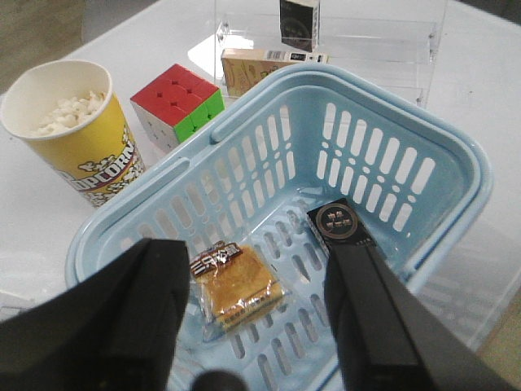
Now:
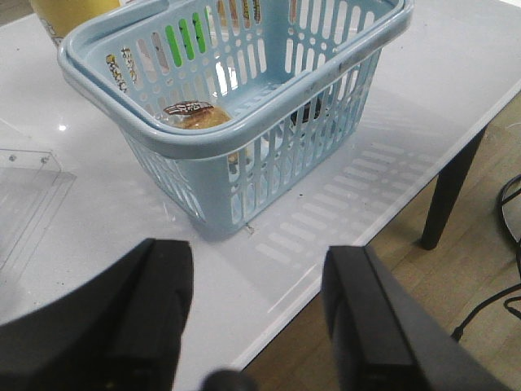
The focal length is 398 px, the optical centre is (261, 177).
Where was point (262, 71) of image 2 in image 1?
[291, 178]
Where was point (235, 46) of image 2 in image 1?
[262, 169]
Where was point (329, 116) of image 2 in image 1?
hidden
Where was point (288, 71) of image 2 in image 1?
[321, 177]
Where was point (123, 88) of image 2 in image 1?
hidden
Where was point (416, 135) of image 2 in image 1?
[471, 261]
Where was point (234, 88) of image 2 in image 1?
[260, 205]
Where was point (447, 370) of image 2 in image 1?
on the gripper
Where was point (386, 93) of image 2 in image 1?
hidden
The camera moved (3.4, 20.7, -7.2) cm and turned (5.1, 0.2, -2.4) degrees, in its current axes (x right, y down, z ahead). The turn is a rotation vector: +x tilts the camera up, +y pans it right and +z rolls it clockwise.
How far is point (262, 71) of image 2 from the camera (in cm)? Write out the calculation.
In image 1: (291, 178)
Lens distortion: small
Without the rotation = (291, 178) rotated by (-5.1, -0.2, 2.4) degrees = (289, 215)
Disparity in y = 215 - 71 = 144 px
Pixels from centre = 215 - 177 = 38 px
Depth = (focal length * move down - pixels from centre * move ahead) / disparity = (398 * 20.7 - 38 * (-7.2)) / 144 = (8238.6 - (-273.6)) / 144 = 8512.2 / 144 = 59.1 cm
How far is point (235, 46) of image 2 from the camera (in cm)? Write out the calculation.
In image 1: (262, 169)
Lens distortion: small
Without the rotation = (262, 169) rotated by (-5.1, -0.2, 2.4) degrees = (260, 204)
Disparity in y = 204 - 46 = 158 px
Pixels from centre = 204 - 177 = 27 px
Depth = (focal length * move down - pixels from centre * move ahead) / disparity = (398 * 20.7 - 27 * (-7.2)) / 158 = (8238.6 - (-194.4)) / 158 = 8433 / 158 = 53.4 cm
